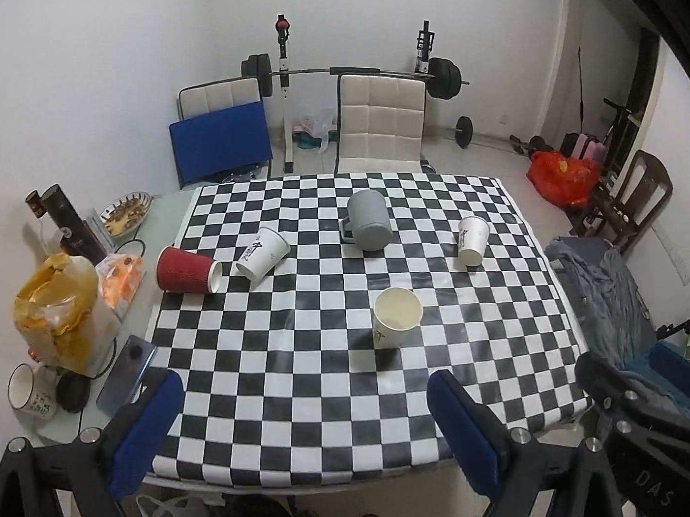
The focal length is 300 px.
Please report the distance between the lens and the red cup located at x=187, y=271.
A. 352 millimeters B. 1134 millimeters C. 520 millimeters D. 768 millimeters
C.
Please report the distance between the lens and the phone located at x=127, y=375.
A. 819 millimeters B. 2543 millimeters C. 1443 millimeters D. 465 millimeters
D.
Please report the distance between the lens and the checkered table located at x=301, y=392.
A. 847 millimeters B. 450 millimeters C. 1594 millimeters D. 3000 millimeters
B.
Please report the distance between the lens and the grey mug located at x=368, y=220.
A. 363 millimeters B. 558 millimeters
B.
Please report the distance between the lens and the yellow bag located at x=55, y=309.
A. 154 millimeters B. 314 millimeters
B.
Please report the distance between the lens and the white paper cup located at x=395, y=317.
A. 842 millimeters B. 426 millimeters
B.
